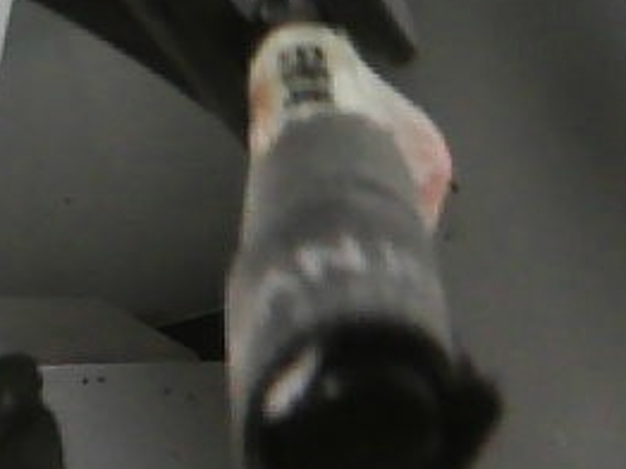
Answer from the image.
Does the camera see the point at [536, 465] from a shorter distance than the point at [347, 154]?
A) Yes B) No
B
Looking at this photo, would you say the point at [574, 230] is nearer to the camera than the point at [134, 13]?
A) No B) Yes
A
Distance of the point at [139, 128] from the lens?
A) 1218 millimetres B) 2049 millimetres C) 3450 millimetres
A
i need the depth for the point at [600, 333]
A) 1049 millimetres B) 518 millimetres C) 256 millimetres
A
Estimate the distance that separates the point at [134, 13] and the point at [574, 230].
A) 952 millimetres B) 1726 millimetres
A
